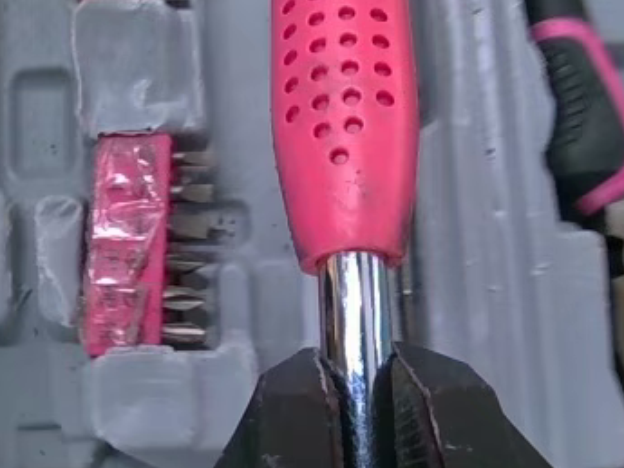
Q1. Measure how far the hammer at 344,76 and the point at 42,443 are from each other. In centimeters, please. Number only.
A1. 9.7

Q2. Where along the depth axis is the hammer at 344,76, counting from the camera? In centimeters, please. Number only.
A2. 10.8

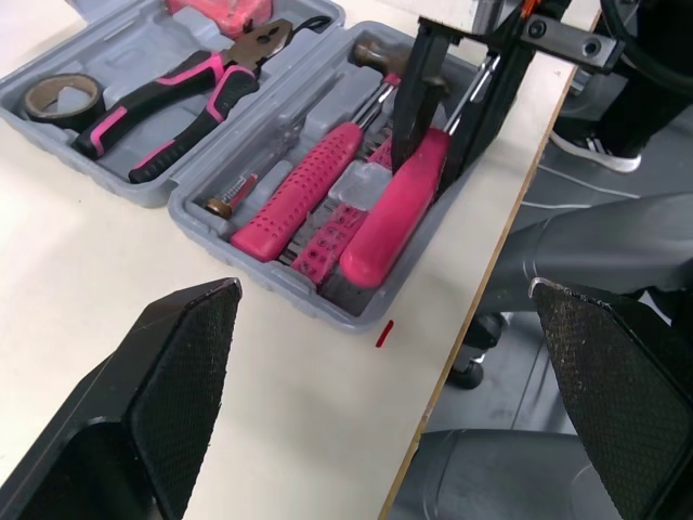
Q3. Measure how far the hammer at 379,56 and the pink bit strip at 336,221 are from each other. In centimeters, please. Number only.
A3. 13.7

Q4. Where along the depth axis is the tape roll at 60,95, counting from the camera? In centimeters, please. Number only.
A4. 25.1

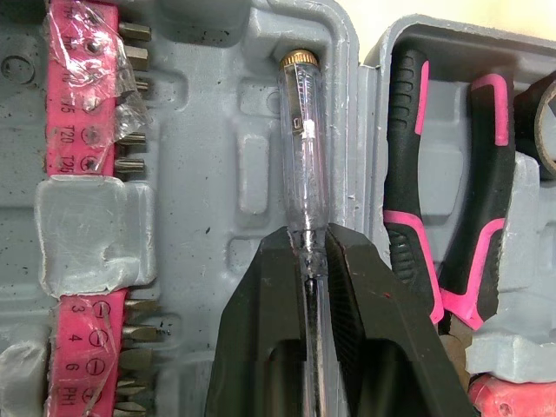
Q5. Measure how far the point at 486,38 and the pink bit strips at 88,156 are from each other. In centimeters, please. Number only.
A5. 13.5

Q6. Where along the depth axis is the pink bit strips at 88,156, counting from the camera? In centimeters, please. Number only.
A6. 8.8

